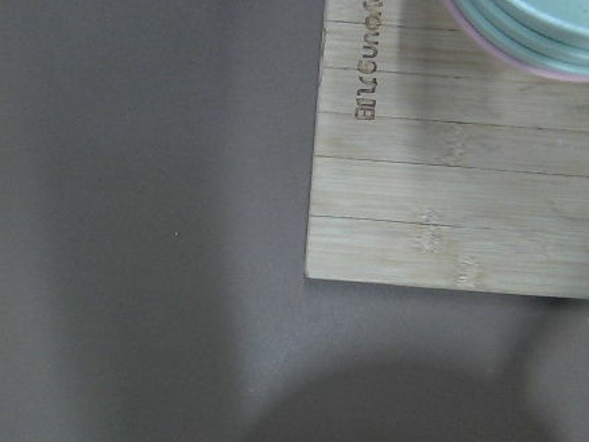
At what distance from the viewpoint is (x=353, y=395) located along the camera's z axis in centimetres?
34.9

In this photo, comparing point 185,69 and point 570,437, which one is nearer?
point 185,69

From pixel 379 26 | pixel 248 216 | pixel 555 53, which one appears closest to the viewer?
pixel 555 53

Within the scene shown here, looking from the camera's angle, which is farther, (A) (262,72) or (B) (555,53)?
(A) (262,72)

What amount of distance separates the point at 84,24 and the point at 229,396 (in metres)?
0.216

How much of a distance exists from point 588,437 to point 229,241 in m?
0.227

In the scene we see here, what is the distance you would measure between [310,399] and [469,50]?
205mm

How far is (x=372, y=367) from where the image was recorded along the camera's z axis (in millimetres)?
347

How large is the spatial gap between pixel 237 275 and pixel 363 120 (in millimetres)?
107

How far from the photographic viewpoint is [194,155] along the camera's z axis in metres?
0.333

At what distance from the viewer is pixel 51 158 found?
33.4 cm

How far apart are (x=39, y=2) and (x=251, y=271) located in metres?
0.181

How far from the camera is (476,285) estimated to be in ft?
1.072

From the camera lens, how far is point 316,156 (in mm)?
319

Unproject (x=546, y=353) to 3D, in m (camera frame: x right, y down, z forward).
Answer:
(0.138, 0.073, 0.345)

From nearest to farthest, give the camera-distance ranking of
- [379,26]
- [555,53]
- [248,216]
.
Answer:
[555,53] < [379,26] < [248,216]

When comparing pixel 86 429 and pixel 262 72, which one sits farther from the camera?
pixel 86 429

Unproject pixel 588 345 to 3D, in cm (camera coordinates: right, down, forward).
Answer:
(16.1, 6.8, 34.4)

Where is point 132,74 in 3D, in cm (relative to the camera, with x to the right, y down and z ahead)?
(-8.6, -7.7, 32.8)

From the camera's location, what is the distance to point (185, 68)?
0.327 meters

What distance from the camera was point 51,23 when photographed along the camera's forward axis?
1.066 ft

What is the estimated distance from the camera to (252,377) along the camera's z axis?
349mm

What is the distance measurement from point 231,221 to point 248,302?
46 mm
